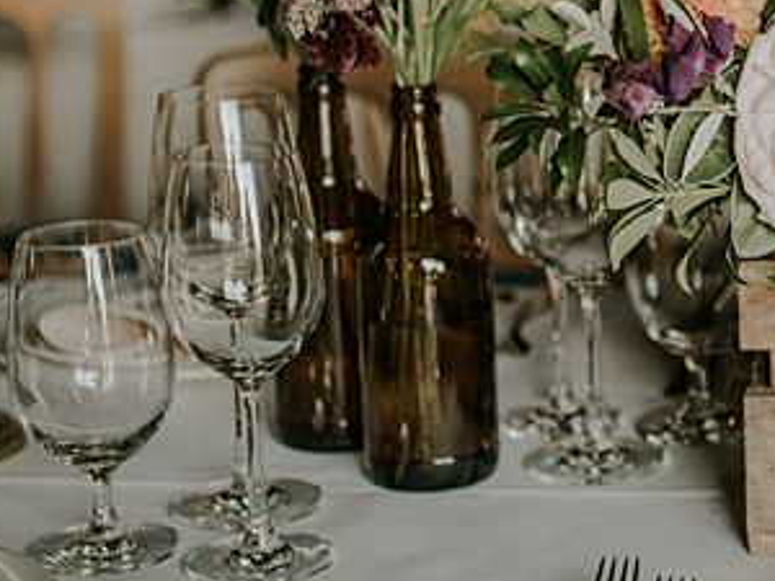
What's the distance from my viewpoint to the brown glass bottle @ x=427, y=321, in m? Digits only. 1.72
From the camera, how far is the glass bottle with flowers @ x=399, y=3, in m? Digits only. 1.72
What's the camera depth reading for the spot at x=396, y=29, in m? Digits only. 1.72
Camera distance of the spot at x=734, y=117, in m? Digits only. 1.59
